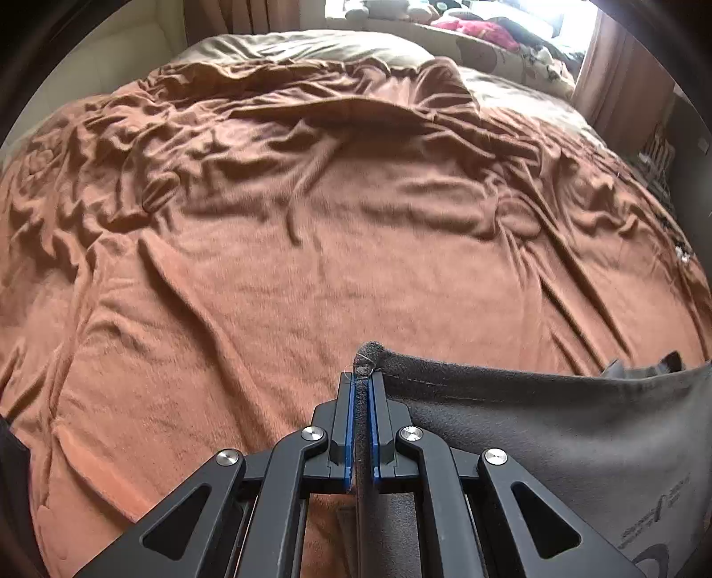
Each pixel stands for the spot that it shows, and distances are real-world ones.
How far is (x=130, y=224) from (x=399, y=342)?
0.298 metres

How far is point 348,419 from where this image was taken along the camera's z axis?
8.7 centimetres

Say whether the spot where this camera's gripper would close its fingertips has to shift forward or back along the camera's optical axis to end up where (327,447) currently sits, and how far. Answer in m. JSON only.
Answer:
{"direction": "back", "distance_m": 0.055}

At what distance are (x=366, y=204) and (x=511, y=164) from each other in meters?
0.198

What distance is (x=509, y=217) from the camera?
0.234 metres

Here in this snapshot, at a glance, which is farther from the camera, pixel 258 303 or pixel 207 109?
pixel 207 109

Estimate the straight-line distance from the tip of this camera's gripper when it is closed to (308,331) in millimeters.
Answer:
51

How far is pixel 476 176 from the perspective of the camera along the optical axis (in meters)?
0.256

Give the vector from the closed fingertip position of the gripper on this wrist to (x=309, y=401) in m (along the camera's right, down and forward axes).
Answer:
(-0.026, 0.016, 0.012)

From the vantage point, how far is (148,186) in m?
0.223

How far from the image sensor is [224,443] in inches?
4.92

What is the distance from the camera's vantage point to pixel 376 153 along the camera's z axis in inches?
10.10

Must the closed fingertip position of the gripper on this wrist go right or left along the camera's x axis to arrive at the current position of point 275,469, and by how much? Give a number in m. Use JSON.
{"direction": "left", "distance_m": 0.021}

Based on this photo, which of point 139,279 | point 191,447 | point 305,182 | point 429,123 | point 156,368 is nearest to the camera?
point 191,447

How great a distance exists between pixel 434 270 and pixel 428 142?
17.2 centimetres

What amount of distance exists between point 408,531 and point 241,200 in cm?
27.4

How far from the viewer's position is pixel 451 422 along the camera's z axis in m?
0.121

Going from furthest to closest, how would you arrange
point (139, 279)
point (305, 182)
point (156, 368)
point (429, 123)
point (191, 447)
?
1. point (429, 123)
2. point (305, 182)
3. point (139, 279)
4. point (156, 368)
5. point (191, 447)

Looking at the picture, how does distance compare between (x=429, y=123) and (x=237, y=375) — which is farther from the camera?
(x=429, y=123)

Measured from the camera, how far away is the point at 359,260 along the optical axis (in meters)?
0.199

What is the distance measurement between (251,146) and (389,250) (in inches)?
7.67

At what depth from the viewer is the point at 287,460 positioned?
6.5 cm

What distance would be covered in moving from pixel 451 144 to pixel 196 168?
28.4cm

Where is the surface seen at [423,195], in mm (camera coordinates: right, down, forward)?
(62, -105, 236)

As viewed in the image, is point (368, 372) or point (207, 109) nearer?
point (368, 372)

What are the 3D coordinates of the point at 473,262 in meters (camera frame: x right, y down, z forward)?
(0.094, -0.038, 0.208)

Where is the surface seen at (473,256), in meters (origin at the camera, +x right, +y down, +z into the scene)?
(0.096, -0.043, 0.211)
